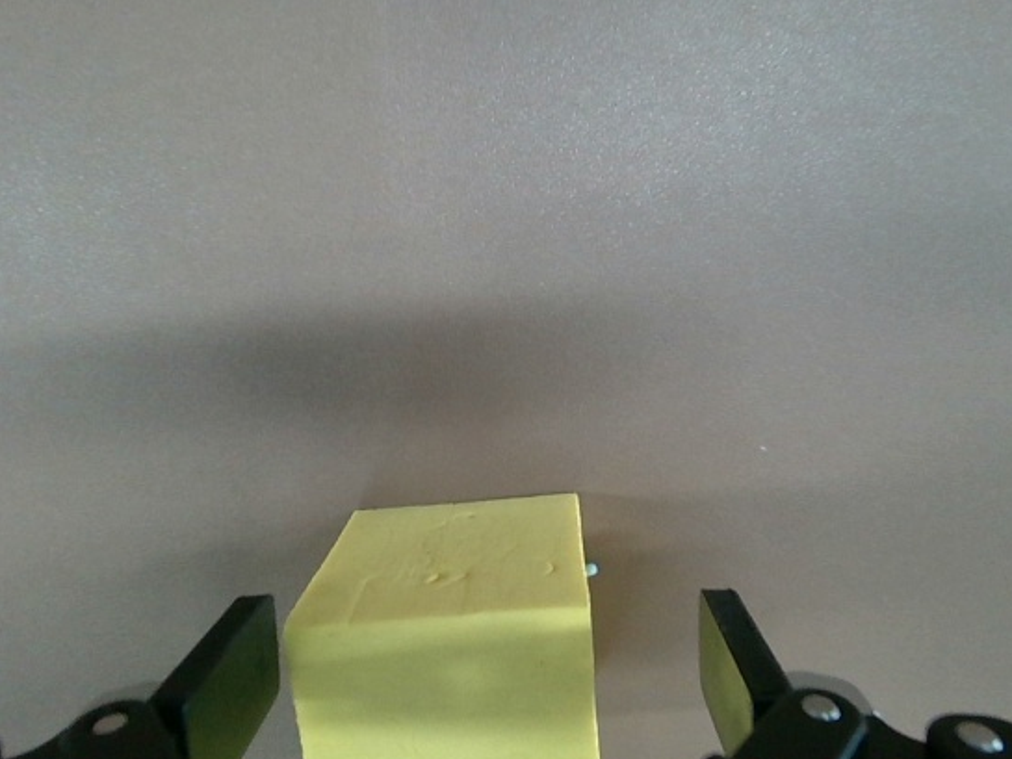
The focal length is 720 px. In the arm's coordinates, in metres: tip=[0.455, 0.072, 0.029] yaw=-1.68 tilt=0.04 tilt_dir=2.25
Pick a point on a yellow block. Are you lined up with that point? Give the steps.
Yellow block: at (439, 637)
Where the gripper would land: (488, 605)
Gap right in the image: about -0.008 m
Gap up in the image: about 0.006 m, ignoring height (the point only appears below the landing spot because of the viewpoint)
Image right, in the arm's axes = (cos(yaw), sin(yaw)) = (cos(-1.68), sin(-1.68)) = (-0.109, -0.994)
Image up, in the arm's axes = (-sin(yaw), cos(yaw)) = (0.994, -0.109)
Move = gap right * image right + gap up * image up = -0.008 * (-0.109, -0.994) + 0.006 * (0.994, -0.109) = (0.007, 0.007) m
Target = tip + move = (0.455, 0.072) + (0.007, 0.007) = (0.462, 0.079) m
Distance to move = sqrt(0.007^2 + 0.007^2) = 0.010 m
Lined up (within 0.02 m)? 0.010 < 0.02, so yes
